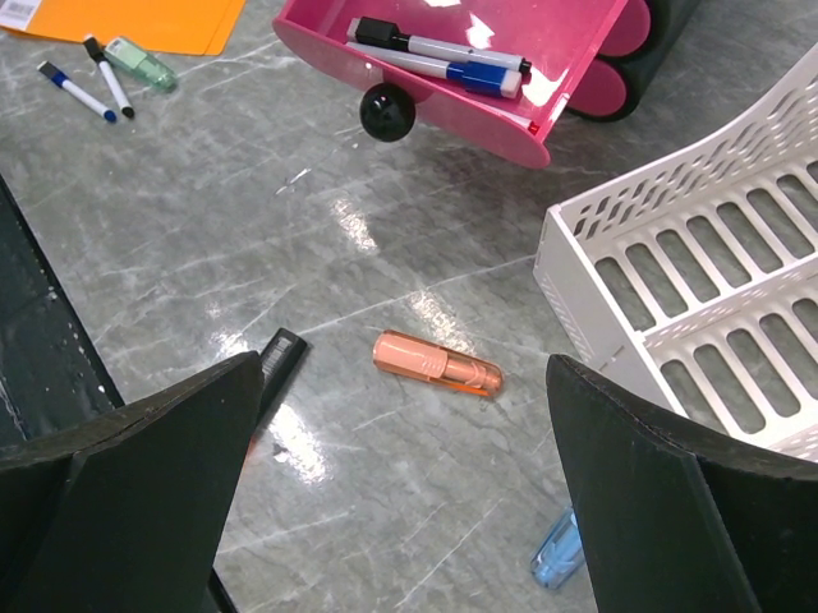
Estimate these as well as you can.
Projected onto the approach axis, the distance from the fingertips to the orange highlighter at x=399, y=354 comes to 10.4 cm.
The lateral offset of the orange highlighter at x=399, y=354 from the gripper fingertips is 0.8 cm to the left.
